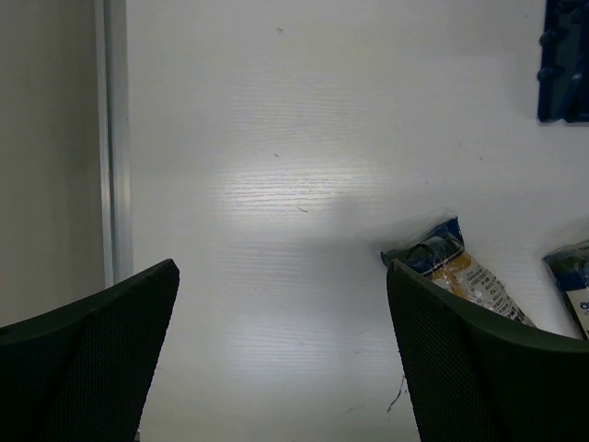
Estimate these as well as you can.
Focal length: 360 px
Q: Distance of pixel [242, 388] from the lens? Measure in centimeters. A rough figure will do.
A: Roughly 36 cm from the viewpoint.
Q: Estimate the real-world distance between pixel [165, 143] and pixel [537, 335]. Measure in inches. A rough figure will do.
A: Just about 14 in.
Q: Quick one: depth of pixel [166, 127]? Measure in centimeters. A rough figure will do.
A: 36 cm.
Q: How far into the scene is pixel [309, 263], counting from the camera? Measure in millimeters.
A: 348 mm from the camera.
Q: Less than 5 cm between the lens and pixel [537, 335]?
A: No.
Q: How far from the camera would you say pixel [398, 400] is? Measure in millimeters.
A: I'd say 342 mm.
